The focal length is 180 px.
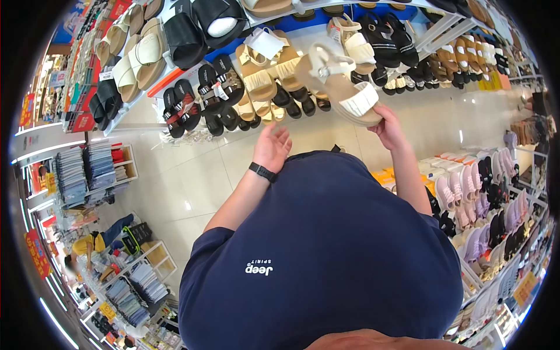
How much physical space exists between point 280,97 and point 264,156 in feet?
1.970

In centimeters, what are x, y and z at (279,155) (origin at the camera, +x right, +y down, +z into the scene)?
(-2.0, -5.8, 44.4)

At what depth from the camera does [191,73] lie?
1.907 feet

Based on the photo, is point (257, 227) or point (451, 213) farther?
point (451, 213)

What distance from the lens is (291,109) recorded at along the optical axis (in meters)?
1.377

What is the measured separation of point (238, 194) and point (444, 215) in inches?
52.95

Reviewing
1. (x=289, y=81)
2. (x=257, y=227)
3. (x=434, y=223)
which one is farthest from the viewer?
(x=289, y=81)

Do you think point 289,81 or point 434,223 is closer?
point 434,223

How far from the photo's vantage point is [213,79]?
1.856 ft

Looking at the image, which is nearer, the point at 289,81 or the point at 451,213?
the point at 289,81

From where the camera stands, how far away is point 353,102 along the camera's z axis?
352 mm

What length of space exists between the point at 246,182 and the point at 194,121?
422 millimetres

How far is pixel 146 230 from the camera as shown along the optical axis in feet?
7.879

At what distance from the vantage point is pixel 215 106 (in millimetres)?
583

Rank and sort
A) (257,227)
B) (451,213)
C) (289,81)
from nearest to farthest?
(257,227) → (289,81) → (451,213)

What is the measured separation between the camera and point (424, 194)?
1.123ft

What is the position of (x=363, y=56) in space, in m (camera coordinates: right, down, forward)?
(0.251, -0.405, 0.449)

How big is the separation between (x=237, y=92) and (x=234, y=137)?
1141 millimetres

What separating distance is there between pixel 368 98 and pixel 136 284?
2.885 m

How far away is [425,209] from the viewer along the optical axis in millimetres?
336

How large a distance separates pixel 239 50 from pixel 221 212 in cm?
55.0

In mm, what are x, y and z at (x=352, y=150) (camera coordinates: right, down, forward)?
(587, -261, 1518)

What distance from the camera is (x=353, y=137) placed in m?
1.484
